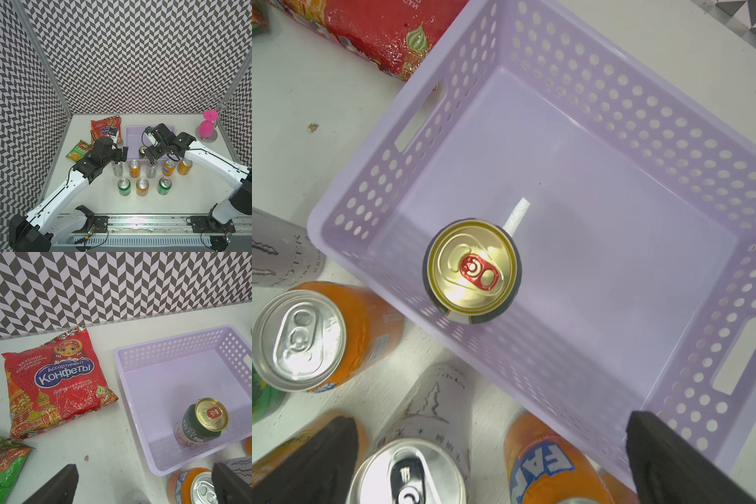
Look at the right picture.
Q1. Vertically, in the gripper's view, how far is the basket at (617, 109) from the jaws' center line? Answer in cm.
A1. 9 centimetres up

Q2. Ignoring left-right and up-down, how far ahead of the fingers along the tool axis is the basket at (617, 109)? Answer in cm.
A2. about 23 centimetres

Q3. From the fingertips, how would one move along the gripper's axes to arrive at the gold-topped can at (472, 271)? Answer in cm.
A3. 0 centimetres left; 0 centimetres up; 9 centimetres forward

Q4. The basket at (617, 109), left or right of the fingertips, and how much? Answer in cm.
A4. 13 centimetres right

